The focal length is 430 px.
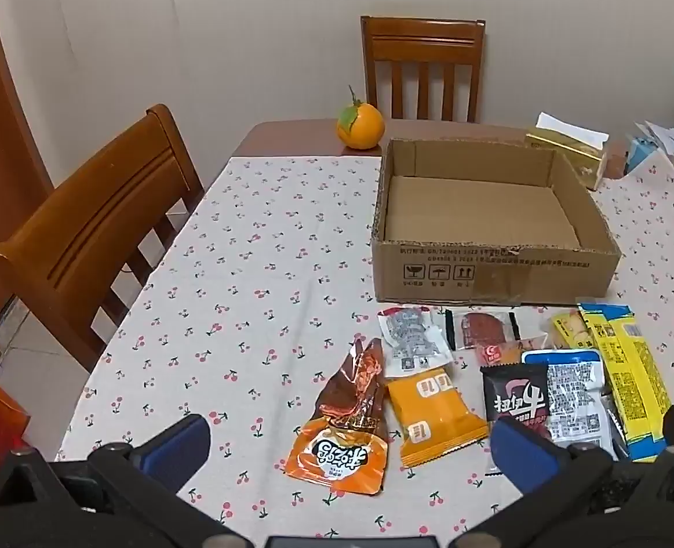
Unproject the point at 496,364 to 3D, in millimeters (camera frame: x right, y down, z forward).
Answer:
(129, 71, 325)

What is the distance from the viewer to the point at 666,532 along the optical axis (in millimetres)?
46

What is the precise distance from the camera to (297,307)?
444mm

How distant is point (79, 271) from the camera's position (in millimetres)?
473

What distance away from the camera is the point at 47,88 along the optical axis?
57.40 inches

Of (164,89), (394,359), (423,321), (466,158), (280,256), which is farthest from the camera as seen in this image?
(164,89)

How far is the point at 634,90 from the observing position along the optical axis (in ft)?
3.787

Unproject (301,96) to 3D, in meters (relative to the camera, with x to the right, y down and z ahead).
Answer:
(-0.126, -0.626, 1.429)

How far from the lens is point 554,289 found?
39.8 centimetres

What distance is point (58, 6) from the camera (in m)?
1.198

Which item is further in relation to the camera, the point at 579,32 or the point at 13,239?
the point at 579,32

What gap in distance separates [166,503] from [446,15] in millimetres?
1444

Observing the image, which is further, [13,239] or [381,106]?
[381,106]

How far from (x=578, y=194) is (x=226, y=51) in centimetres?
129.5

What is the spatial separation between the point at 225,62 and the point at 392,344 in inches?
53.08

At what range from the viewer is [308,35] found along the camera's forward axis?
1.273m

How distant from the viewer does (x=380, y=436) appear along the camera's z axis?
31.8 centimetres

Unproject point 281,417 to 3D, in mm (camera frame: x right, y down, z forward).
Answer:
(-47, 120, 348)

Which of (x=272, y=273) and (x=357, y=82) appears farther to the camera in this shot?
(x=357, y=82)

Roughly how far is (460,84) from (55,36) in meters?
1.587

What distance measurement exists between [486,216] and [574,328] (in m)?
0.204

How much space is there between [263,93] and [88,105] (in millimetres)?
800

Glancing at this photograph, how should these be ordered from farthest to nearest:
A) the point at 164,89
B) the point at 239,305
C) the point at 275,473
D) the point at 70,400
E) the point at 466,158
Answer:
1. the point at 164,89
2. the point at 70,400
3. the point at 466,158
4. the point at 239,305
5. the point at 275,473
